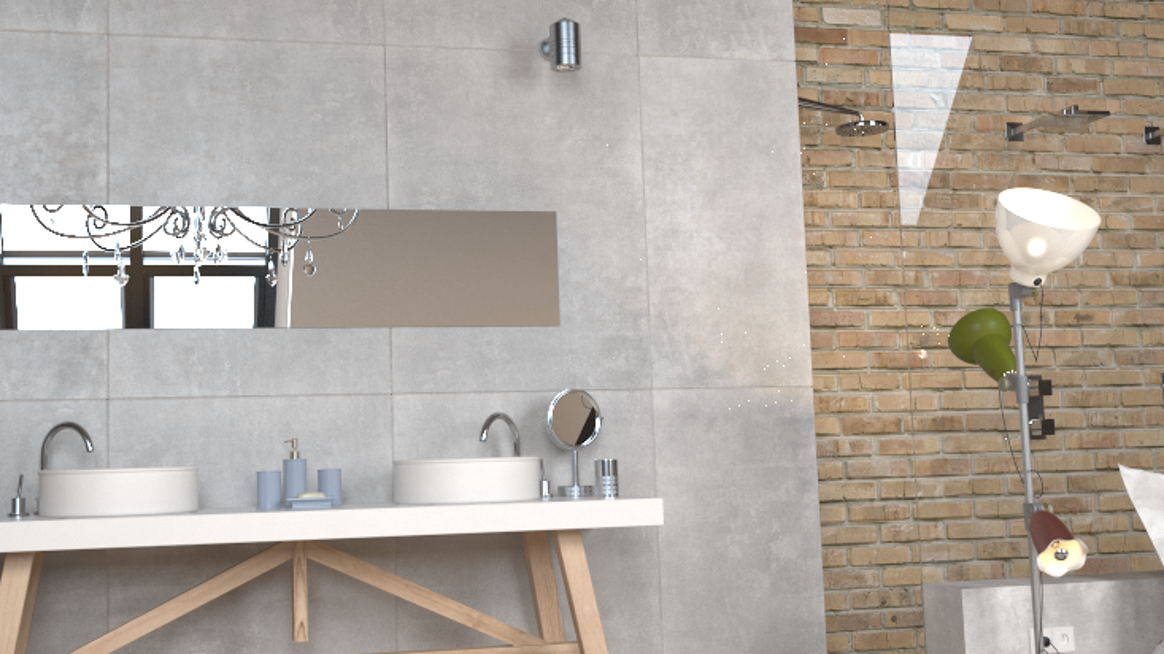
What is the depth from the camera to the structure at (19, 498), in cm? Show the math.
Opposite edges: (89, 433), (8, 514)
Physical size across the line of sight ~ 33.1 cm
Size in the image = sqrt((89 - 8)**2 + (514 - 433)**2) = 115 px
Focal length ~ 1410 px
Distance from the camera = focal length * physical size / size in the image = 1410 * 33.1 / 115 = 405.8 cm
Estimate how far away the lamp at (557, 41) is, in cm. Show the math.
Opposite edges: (560, 19), (560, 71)
Physical size across the line of sight ~ 17.1 cm
Size in the image = 71 - 19 = 52 px
Distance from the camera = focal length * physical size / size in the image = 1410 * 17.1 / 52 = 463.7 cm
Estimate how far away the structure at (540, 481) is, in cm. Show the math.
Opposite edges: (498, 411), (527, 499)
Physical size across the line of sight ~ 28.9 cm
Size in the image = sqrt((527 - 498)**2 + (499 - 411)**2) = 93 px
Distance from the camera = focal length * physical size / size in the image = 1410 * 28.9 / 93 = 438.2 cm
